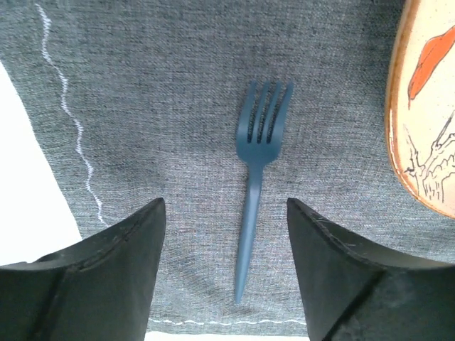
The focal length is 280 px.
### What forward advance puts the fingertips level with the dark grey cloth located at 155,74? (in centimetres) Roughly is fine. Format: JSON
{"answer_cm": 3}

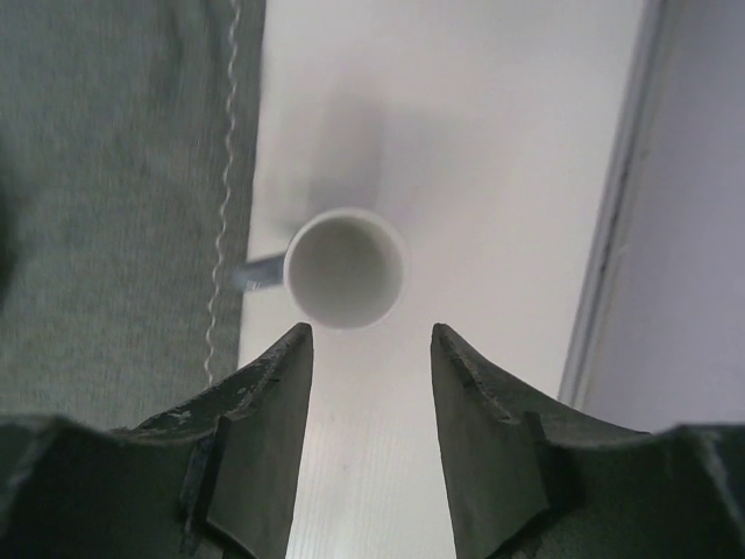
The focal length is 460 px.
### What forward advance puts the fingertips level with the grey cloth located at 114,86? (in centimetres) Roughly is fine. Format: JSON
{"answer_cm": 20}

